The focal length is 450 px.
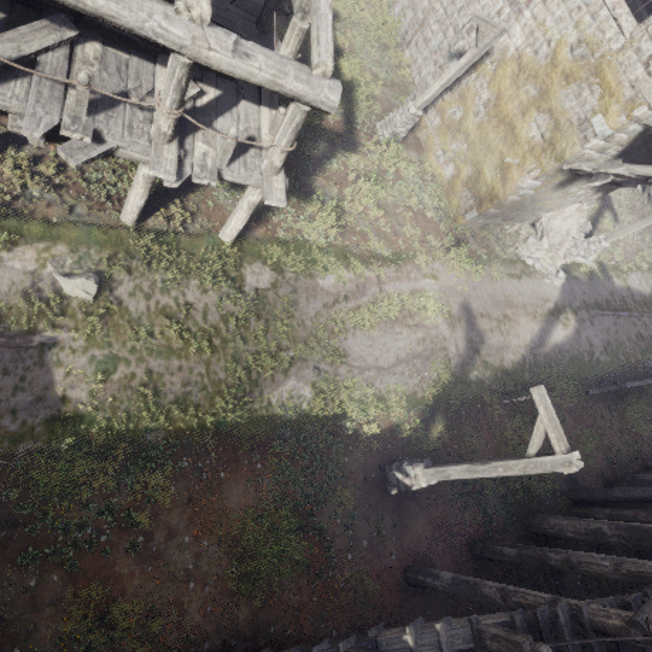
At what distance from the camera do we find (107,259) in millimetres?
9740

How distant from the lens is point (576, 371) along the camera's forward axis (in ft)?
59.3

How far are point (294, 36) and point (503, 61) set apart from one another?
927cm

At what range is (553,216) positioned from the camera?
62.6ft

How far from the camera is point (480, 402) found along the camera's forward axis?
15.0m

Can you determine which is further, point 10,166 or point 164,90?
point 10,166

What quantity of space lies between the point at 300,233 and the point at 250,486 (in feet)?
24.0

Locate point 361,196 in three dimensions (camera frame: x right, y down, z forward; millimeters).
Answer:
(1157, -4426, 15356)

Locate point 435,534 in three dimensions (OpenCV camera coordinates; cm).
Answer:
(278, 538, 1243)

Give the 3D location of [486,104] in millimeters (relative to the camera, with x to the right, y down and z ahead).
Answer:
(5561, -7798, 15991)

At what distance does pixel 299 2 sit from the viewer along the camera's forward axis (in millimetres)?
8936

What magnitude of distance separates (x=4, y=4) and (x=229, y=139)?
181 inches

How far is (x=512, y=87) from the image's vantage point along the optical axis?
49.9 ft

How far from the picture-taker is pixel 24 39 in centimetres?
725

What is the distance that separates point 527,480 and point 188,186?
1319cm

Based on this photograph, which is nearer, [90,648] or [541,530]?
[90,648]

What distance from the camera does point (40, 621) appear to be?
24.1 feet

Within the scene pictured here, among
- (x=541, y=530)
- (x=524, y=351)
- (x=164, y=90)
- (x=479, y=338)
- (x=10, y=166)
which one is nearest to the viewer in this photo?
(x=164, y=90)

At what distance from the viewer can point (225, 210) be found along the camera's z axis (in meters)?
12.3

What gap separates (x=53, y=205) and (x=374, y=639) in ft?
35.2

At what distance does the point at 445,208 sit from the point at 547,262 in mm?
5258

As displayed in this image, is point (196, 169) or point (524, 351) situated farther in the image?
point (524, 351)

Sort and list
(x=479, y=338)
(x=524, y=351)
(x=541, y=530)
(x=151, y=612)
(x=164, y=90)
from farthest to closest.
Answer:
(x=524, y=351) → (x=479, y=338) → (x=541, y=530) → (x=151, y=612) → (x=164, y=90)
